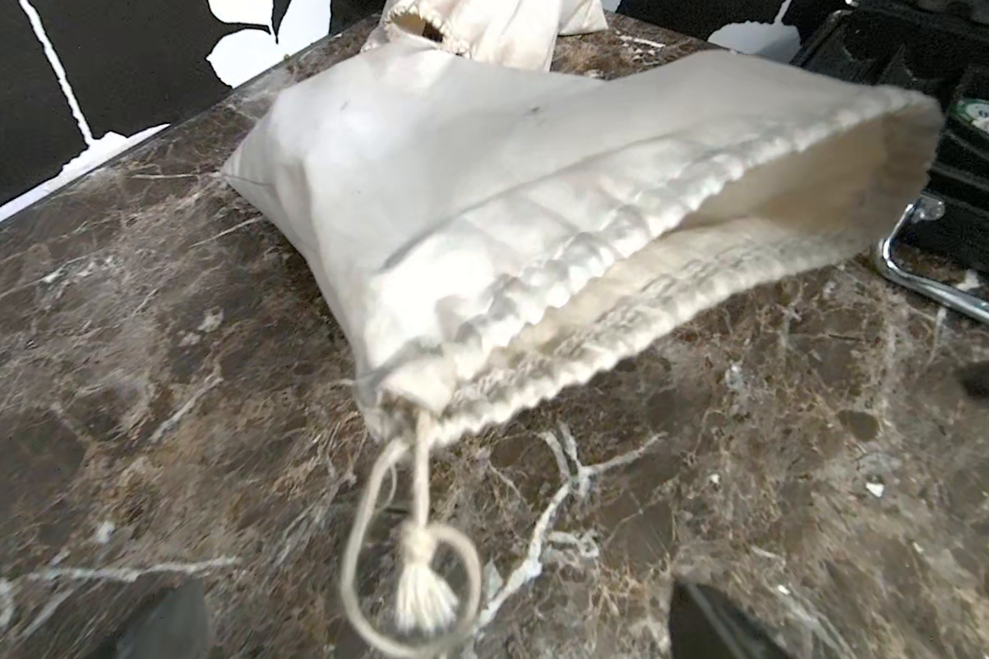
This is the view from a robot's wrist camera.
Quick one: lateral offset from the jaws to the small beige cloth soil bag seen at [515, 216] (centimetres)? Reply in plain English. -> The lateral offset of the small beige cloth soil bag seen at [515, 216] from the gripper fingertips is 2.0 centimetres right.
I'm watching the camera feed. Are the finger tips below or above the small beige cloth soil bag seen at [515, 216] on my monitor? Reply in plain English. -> The finger tips appear below the small beige cloth soil bag seen at [515, 216] in the picture.
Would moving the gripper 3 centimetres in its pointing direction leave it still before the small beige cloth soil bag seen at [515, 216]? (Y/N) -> Y
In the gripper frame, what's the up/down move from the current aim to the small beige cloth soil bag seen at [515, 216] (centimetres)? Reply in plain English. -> Looking through the wrist camera, the vertical separation between the gripper's forward line and the small beige cloth soil bag seen at [515, 216] is 4.4 centimetres up.
